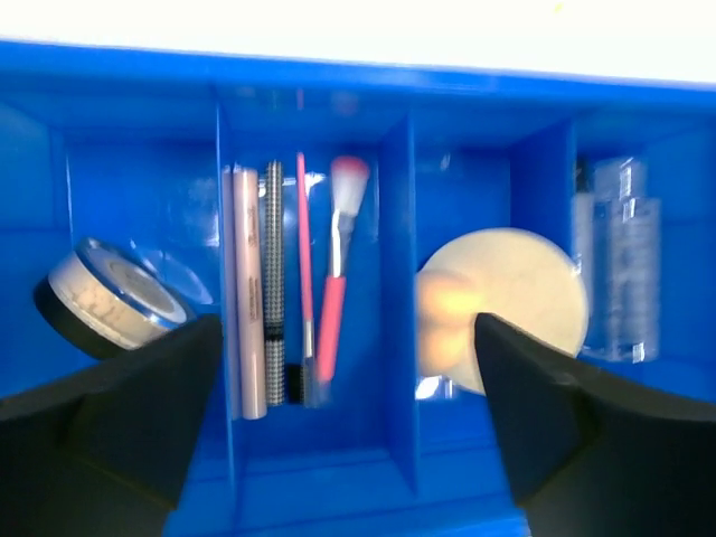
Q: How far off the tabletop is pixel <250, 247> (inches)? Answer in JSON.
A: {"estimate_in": 0.9}
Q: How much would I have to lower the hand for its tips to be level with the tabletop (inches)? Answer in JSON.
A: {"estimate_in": 3.4}
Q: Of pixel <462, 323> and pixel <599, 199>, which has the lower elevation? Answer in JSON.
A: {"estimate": "pixel <599, 199>"}
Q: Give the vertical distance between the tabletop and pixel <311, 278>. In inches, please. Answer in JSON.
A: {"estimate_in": 0.0}
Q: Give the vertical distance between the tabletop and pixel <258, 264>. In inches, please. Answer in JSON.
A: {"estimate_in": 0.8}
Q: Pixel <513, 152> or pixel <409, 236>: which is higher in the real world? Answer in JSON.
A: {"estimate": "pixel <409, 236>"}
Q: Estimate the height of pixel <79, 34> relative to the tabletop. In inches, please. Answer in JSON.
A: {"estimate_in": 0.0}
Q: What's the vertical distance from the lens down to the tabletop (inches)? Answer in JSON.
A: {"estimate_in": 9.2}
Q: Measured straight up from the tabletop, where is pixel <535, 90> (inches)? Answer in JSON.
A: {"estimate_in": 3.3}
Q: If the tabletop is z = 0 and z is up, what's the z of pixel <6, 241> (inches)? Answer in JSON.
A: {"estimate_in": 1.2}
